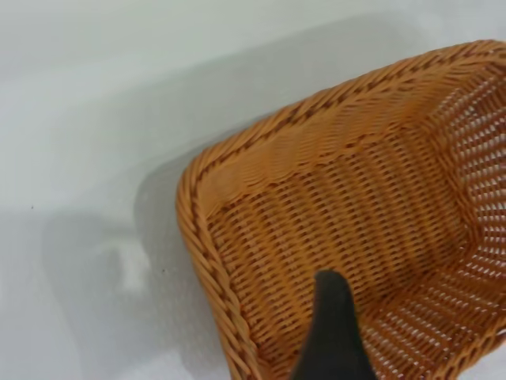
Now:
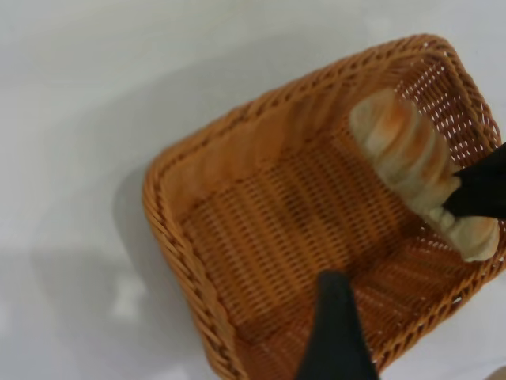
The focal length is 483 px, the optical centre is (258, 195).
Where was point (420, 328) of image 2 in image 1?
[461, 361]
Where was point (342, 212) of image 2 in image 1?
[379, 226]
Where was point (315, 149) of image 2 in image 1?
[356, 155]
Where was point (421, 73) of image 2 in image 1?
[480, 81]
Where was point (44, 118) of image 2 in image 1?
[67, 100]
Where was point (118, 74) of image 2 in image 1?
[151, 58]
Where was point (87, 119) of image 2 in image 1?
[114, 104]
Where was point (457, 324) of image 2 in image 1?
hidden
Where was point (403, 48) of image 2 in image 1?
[467, 54]
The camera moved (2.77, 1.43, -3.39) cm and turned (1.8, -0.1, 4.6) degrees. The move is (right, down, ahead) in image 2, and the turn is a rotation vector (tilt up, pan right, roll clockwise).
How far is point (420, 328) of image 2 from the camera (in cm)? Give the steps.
Same point in image 1: (461, 361)
Lens distortion: small
Corrected for the turn = (461, 361) rotated by (-1.8, 0.1, -4.6) degrees = (478, 361)
Parallax in x = 478 − 420 = 58 px
Pixels from centre = 478 − 258 = 220 px
Depth = (focal length × move right − pixels from centre × move ahead) / parallax = (483 × 2.77 − 220 × (-3.39)) / 58 = (1337.91 − (-745.8)) / 58 = 2083.71 / 58 = 35.9 cm
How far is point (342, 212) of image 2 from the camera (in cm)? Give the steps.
Same point in image 1: (379, 226)
Lens distortion: small
Corrected for the turn = (379, 226) rotated by (-1.8, 0.1, -4.6) degrees = (383, 231)
Parallax in x = 383 − 342 = 41 px
Pixels from centre = 383 − 258 = 125 px
Depth = (focal length × move right − pixels from centre × move ahead) / parallax = (483 × 2.77 − 125 × (-3.39)) / 41 = (1337.91 − (-423.75)) / 41 = 1761.66 / 41 = 43.0 cm
